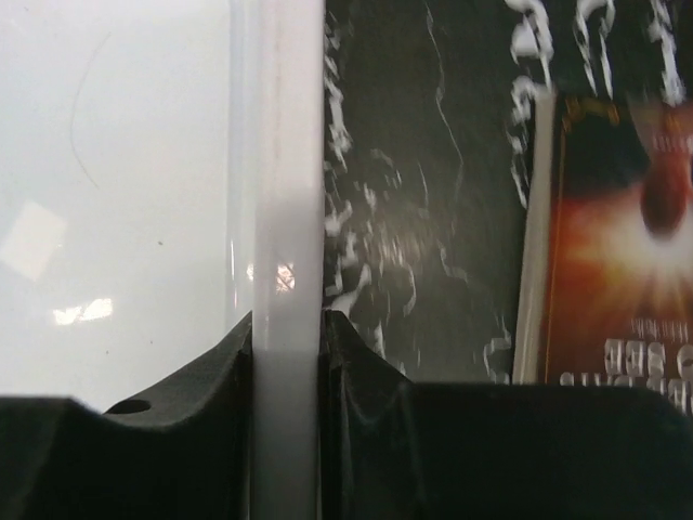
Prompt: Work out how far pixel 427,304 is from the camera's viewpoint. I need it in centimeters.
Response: That's 26.7 centimeters.

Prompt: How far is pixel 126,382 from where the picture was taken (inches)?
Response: I'd estimate 10.8 inches.

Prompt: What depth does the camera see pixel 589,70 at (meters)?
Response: Pixel 589,70 sits about 0.271 meters away.

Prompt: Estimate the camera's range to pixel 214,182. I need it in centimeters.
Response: 27.5 centimeters or so.

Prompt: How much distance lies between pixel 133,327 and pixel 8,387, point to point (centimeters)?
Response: Best guess: 8.5 centimeters.

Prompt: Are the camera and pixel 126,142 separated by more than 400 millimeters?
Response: no

